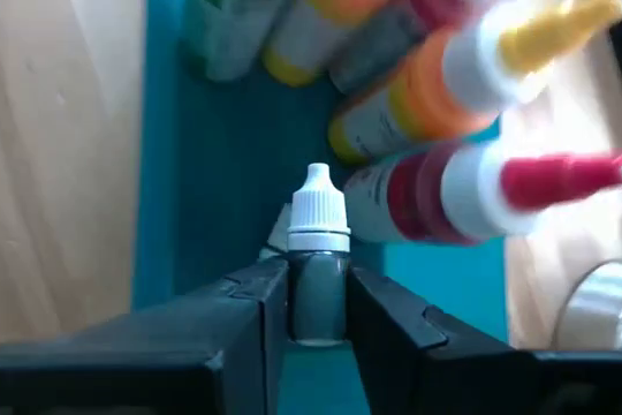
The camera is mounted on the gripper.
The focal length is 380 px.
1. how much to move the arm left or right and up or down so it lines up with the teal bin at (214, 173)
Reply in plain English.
4.4 centimeters left and 1.0 centimeters up in the gripper's own frame.
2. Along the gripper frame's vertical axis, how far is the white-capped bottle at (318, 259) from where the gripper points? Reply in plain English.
Target offset 1.0 centimeters up.
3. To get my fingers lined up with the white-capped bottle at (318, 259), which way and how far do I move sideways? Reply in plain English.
Estimate: 0.2 centimeters left.
